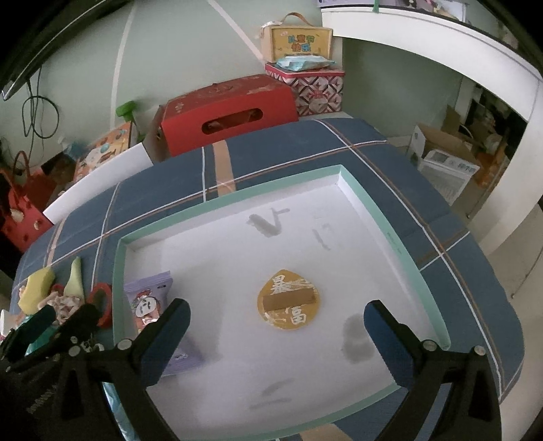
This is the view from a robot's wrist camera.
Prompt: Farther one, pixel [189, 133] or pixel [342, 130]?
Response: Pixel [189, 133].

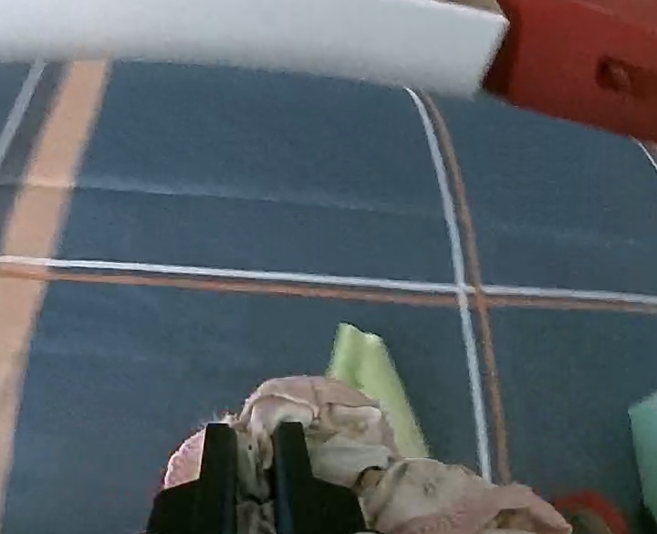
Prompt: Farther one, pixel [82, 327] or pixel [221, 210]?
Response: Pixel [221, 210].

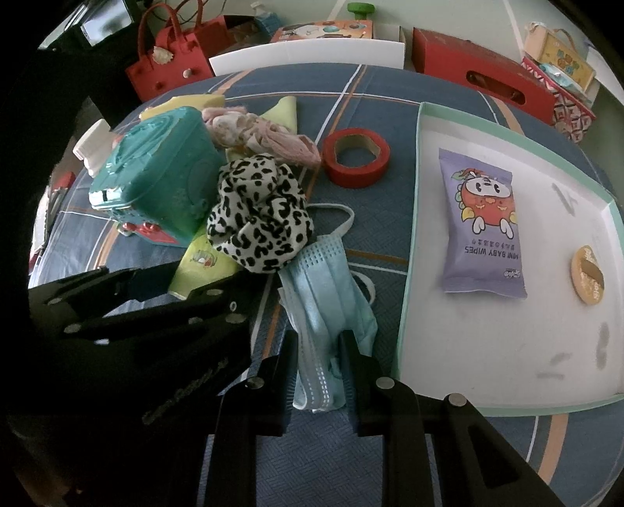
Prompt: Farther one, pixel [499, 245] or pixel [184, 213]?
Response: Pixel [184, 213].

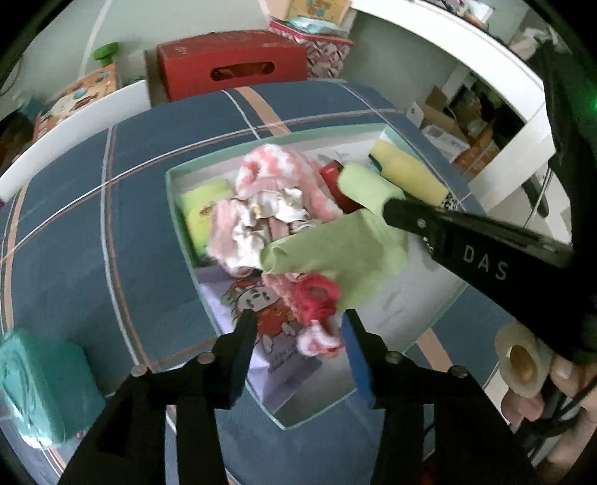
Prompt: Farther one, pixel [394, 118] or pixel [192, 316]?
Response: Pixel [394, 118].

